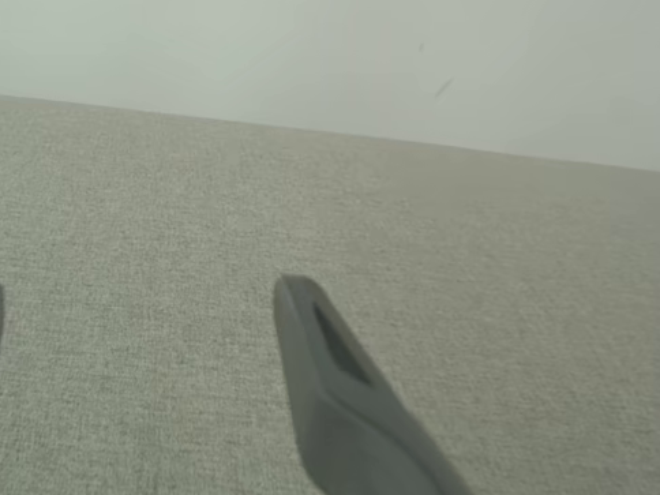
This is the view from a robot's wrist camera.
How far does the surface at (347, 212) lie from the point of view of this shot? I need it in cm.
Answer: The depth is 36.6 cm.
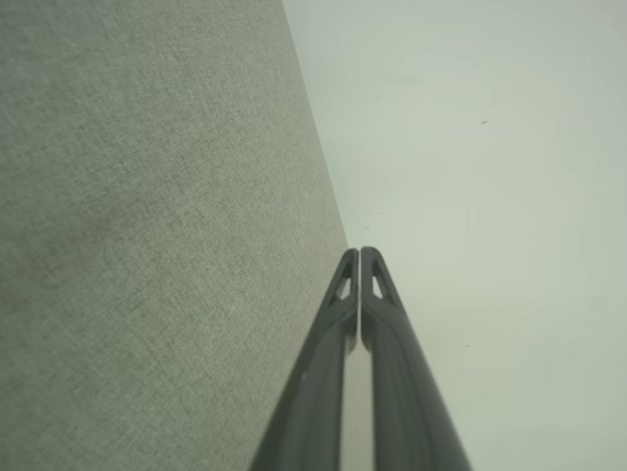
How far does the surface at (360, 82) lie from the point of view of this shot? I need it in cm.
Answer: The depth is 50.4 cm.
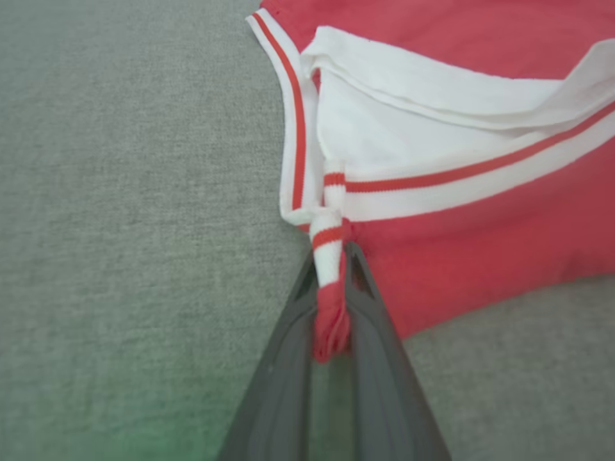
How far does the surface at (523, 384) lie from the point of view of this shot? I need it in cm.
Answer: The depth is 8.4 cm.
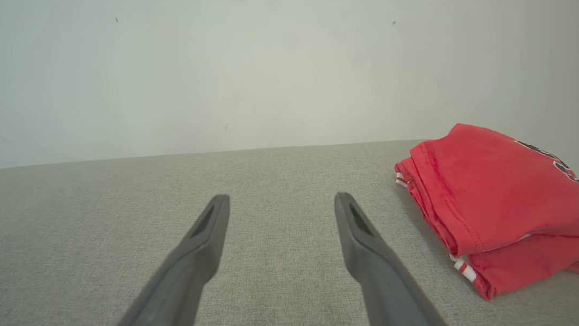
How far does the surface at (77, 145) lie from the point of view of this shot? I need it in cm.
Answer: The depth is 64.8 cm.
